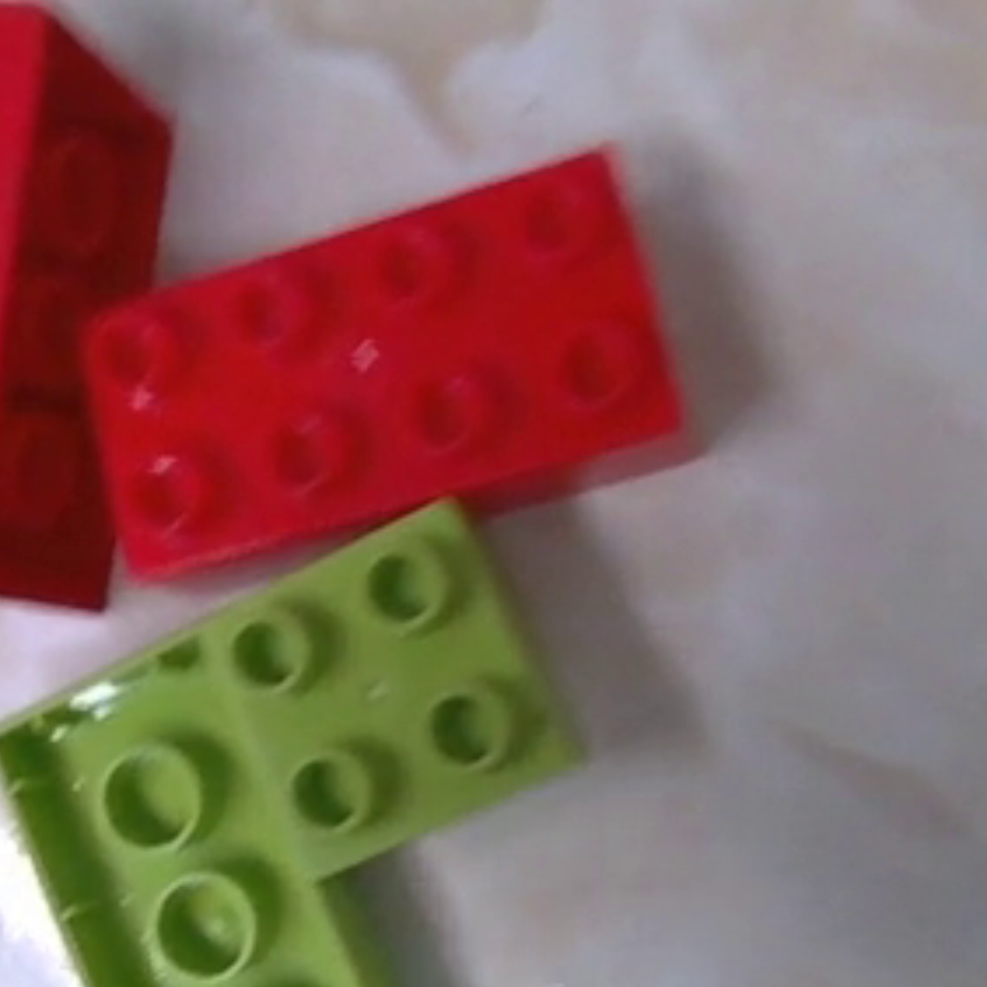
- Is the flat red eight-stud brick at column 383, row 369 narrow enough for the jaws at an opening of 0.062 m?
A: No B: Yes
- B
- Tell me the move, in the camera's own directions (left/right, up/down, forward/back), that brings the flat red eight-stud brick at column 383, row 369 to where the studs-up lime square at column 372, row 691 is.
A: left 0.001 m, up 0.034 m, back 0.000 m B: left 0.001 m, down 0.034 m, back 0.000 m
- B
- With the gripper camera view in mind, would the studs-up lime square be narrower than 0.02 m?
A: Yes B: No
- B
